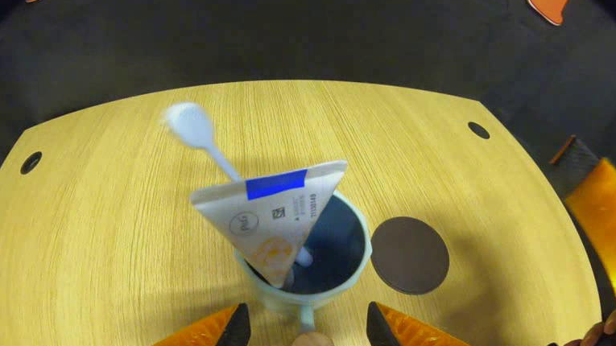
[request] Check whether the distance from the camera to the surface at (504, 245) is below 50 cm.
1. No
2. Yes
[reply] 2
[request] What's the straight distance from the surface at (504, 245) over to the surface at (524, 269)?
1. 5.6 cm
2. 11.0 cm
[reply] 1
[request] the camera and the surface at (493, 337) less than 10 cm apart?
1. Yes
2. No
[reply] 2
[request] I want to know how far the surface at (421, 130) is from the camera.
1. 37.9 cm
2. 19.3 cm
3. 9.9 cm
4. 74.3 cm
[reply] 1
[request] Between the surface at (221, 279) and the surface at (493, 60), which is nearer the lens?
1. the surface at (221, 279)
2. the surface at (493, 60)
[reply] 1
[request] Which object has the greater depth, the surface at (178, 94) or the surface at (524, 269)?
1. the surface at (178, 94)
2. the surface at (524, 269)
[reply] 1
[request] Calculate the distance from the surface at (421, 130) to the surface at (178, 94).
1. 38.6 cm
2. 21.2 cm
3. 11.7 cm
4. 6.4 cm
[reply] 1
